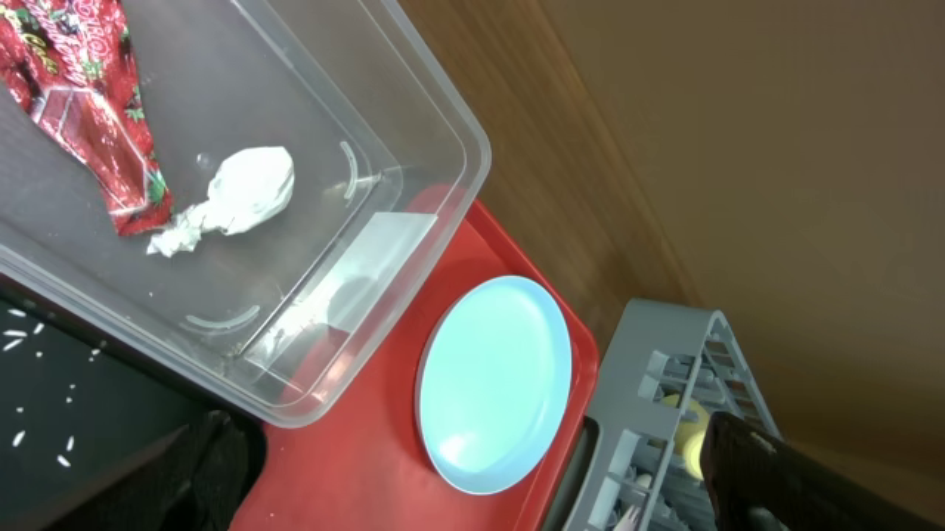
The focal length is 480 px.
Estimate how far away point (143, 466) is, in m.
0.07
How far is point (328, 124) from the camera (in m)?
0.32
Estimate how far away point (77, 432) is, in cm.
23.1
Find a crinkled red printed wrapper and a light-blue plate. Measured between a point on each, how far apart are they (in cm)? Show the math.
Crinkled red printed wrapper: at (67, 59), depth ≈ 21.3 cm
Light-blue plate: at (493, 381), depth ≈ 42.6 cm
Offset in the image plane ≈ 28.0 cm
Depth offset = 42.6 - 21.3 = 21.3 cm
Straight-line distance = sqrt(offset in the image plane^2 + depth offset^2) = sqrt(28.0^2 + 21.3^2) = 35.2 cm
